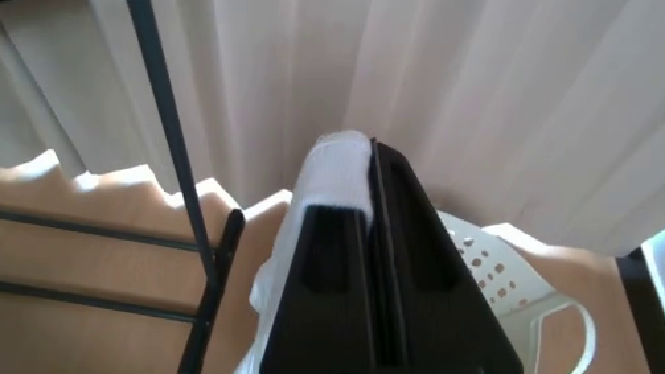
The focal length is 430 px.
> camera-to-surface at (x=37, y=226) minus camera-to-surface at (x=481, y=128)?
Around 18.8 centimetres deeper.
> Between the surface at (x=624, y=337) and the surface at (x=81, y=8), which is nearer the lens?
Pretty sure it's the surface at (x=81, y=8).
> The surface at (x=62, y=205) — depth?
Maybe 105.5 centimetres.
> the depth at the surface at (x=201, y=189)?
I'd say 112.7 centimetres.
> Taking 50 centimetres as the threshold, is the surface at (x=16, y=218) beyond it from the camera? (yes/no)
yes
